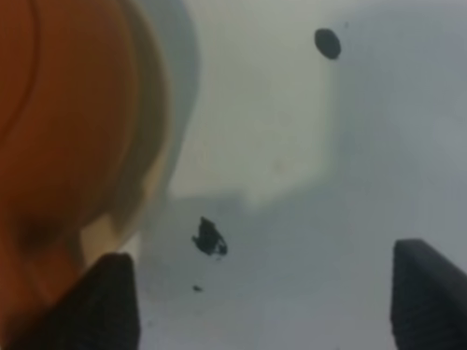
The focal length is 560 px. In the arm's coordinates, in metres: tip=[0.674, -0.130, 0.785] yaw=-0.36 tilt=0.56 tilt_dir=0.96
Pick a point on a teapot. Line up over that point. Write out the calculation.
Teapot: pixel (29, 89)
Where the gripper would land: (228, 259)
Offset right in the picture ≈ -0.045 m
Offset up in the picture ≈ 0.037 m
Picture right, in the arm's axes = (cos(yaw), sin(yaw)) = (cos(-0.36), sin(-0.36)) = (0.936, -0.352)
Picture up, in the arm's axes = (-sin(yaw), cos(yaw)) = (0.352, 0.936)
Move = offset right × picture right + offset up × picture up = -0.045 × (0.936, -0.352) + 0.037 × (0.352, 0.936) = (-0.029, 0.050) m
Goal = tip + move = (0.674, -0.130) + (-0.029, 0.050) = (0.645, -0.080) m
Distance to move = √((-0.029)² + 0.050²) = 0.058 m
Lined up before the move (within 0.02 m)? 0.058 ≥ 0.02, so no
